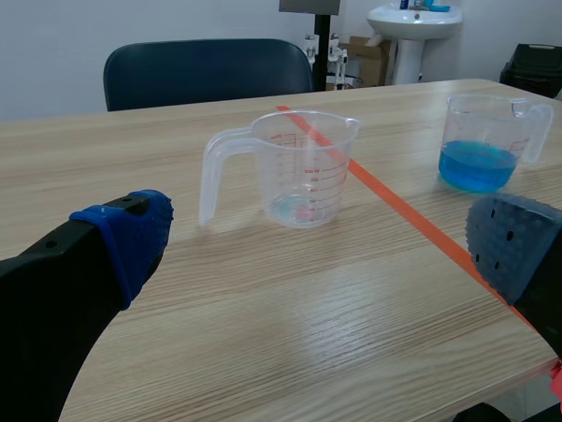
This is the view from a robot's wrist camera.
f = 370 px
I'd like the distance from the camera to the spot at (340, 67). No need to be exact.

2.18 m.

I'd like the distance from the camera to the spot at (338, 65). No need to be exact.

2.17 m.

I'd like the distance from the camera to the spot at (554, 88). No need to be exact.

2.09 m.

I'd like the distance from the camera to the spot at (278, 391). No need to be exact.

0.21 m.

